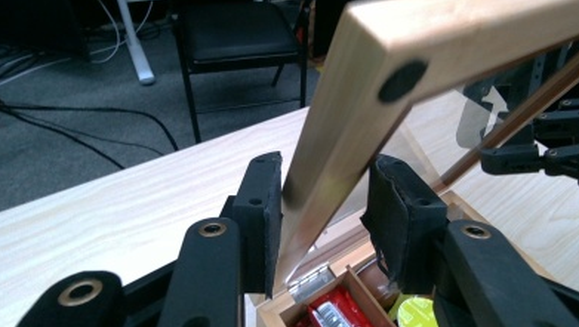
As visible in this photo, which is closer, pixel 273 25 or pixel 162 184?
pixel 162 184

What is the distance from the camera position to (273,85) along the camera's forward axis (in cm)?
164.5

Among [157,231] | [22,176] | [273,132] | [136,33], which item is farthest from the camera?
[136,33]

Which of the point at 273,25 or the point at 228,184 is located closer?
the point at 228,184

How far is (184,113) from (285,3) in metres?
1.250

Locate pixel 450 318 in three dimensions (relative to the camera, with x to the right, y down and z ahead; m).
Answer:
(0.034, 0.033, 0.067)

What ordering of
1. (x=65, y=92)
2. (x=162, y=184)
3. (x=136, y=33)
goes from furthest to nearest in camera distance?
1. (x=136, y=33)
2. (x=65, y=92)
3. (x=162, y=184)

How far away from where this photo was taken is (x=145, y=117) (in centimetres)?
142.2

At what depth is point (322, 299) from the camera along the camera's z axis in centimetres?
25.9

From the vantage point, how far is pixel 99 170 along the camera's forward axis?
1204 mm

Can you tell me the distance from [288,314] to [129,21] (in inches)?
70.30

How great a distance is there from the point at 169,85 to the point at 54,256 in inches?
55.06

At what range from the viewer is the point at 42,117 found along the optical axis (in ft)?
4.499

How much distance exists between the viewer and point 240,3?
130.3 cm

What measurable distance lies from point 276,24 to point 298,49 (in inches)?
6.73

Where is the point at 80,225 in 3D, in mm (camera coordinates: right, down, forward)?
(-226, 67, 352)

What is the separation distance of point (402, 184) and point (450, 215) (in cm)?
26.2

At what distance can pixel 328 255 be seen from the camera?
0.257m

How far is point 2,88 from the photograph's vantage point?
1.482 meters

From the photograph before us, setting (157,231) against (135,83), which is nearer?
(157,231)

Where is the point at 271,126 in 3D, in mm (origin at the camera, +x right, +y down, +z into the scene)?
(-26, -56, 488)

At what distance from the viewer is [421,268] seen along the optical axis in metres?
0.077

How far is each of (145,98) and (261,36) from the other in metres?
0.698
